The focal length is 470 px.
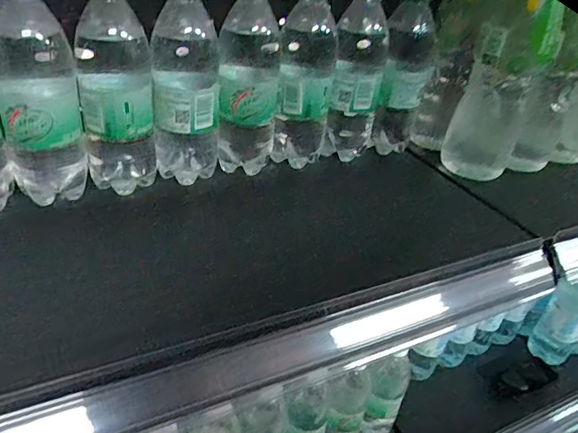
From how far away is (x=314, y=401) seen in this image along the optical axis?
0.581m

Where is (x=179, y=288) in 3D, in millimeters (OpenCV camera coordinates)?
(-124, 81, 524)

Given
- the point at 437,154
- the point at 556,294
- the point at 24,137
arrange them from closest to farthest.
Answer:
the point at 24,137 → the point at 437,154 → the point at 556,294

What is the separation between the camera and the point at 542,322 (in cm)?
80.4

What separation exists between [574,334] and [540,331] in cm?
4.9

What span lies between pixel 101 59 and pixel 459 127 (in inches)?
14.78

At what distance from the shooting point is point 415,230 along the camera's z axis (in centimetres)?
55.5

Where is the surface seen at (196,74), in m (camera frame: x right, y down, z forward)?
(-0.079, -0.122, 0.393)

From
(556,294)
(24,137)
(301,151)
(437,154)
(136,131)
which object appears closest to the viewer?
(24,137)

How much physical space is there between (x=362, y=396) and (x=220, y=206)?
0.318 m

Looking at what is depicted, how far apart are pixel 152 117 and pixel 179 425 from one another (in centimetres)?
34.3

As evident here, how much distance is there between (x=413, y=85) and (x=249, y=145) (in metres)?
0.193

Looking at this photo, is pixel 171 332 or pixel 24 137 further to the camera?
pixel 171 332

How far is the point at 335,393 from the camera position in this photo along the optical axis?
588 mm

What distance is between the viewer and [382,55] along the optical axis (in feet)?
1.556

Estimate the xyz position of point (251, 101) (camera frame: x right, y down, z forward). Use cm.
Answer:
(-3.5, -10.7, 43.0)

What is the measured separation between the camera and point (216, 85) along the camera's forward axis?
425mm

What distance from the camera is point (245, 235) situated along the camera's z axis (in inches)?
20.62

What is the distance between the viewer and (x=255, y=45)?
40.8 centimetres

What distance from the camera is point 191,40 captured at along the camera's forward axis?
1.270ft

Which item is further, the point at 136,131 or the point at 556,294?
the point at 556,294

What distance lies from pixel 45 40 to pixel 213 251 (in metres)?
0.268

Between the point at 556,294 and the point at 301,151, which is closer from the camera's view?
the point at 301,151
